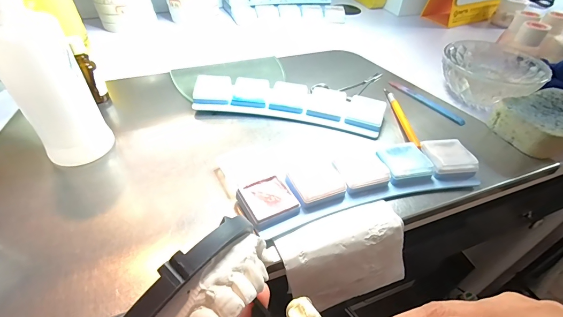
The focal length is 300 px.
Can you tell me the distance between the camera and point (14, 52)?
0.222 meters

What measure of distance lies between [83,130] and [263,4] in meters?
0.476

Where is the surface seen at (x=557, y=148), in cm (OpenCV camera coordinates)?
(29.3, -1.1, 31.9)

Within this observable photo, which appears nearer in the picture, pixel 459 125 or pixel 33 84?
pixel 33 84

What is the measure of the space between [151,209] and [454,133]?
332mm

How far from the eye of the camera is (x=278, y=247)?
231 mm

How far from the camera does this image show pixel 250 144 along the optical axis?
31.9 cm

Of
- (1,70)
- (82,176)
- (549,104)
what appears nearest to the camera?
(1,70)

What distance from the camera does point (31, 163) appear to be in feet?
0.956

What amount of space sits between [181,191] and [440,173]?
9.54 inches

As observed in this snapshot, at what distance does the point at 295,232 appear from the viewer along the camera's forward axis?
242mm

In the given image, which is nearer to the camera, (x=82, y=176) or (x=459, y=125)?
(x=82, y=176)

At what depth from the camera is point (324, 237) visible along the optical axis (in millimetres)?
240

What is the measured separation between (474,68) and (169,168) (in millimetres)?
412

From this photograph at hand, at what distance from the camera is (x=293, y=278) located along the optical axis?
0.755 ft

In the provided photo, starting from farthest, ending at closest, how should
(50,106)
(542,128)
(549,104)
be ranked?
1. (549,104)
2. (542,128)
3. (50,106)

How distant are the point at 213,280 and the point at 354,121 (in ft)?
0.913

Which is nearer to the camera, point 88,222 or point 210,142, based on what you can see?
point 88,222

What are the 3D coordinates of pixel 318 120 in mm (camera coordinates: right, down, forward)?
(43, -45, 349)

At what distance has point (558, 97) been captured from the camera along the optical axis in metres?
0.362

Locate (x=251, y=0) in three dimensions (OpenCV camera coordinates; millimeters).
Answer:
(-61, -324, 618)

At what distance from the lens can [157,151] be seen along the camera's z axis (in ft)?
1.010

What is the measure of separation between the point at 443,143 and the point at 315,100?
5.84 inches
